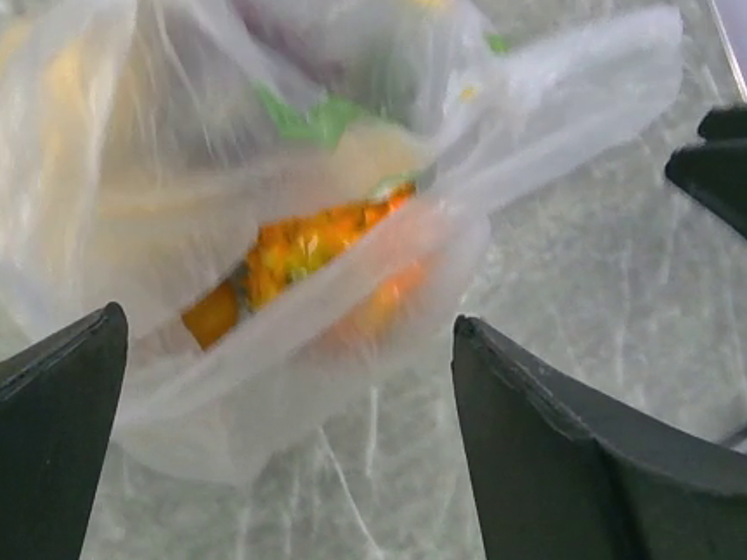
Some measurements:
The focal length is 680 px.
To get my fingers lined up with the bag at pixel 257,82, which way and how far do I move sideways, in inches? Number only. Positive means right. -0.7
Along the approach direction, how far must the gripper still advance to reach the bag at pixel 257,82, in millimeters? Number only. 139
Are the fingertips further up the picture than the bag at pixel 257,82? no
